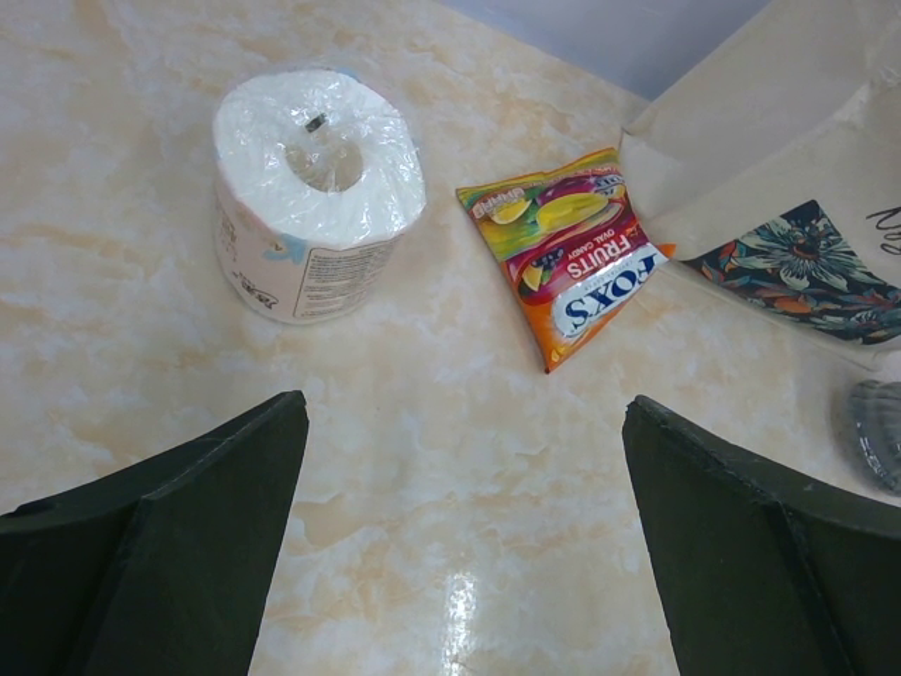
Input: Suppose you drive the end effector forward by 10 cm. Would you still come up short of the tote bag at (789, 183)? Answer yes or no.
Output: yes
Input: does the gripper need to shift left to line up with the tote bag at (789, 183)
Answer yes or no.
Output: no
